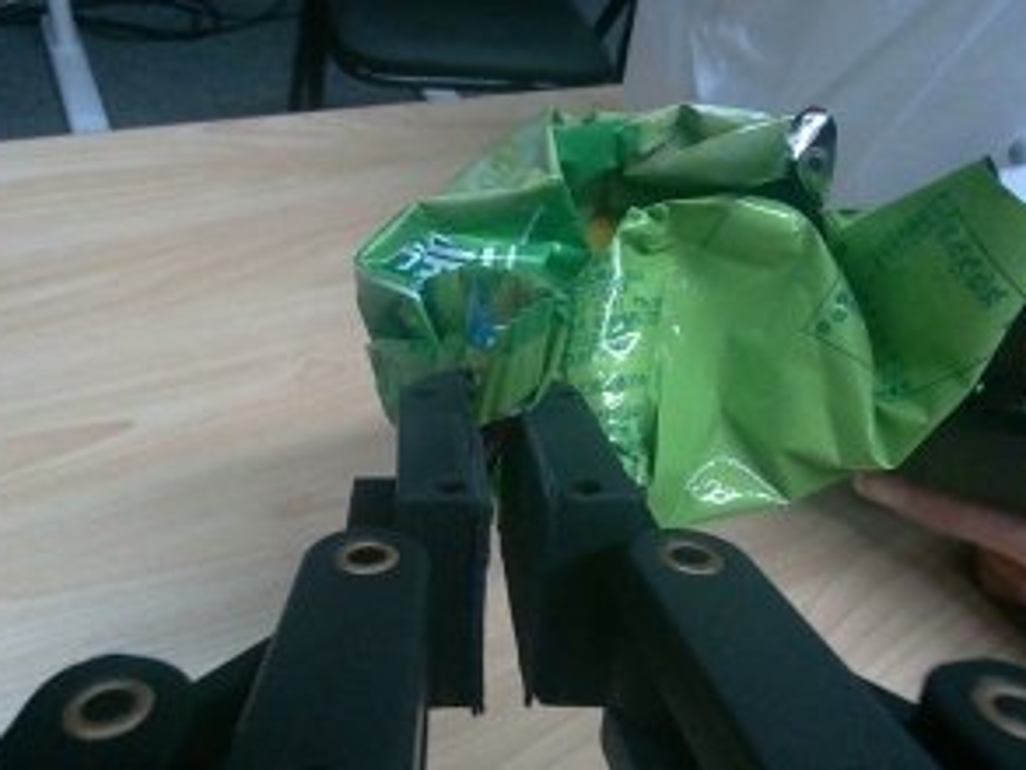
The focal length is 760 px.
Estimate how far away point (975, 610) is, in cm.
27.5
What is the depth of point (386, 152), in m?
0.419
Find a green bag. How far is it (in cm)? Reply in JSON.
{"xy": [632, 264], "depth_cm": 12.3}
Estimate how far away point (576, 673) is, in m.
0.084
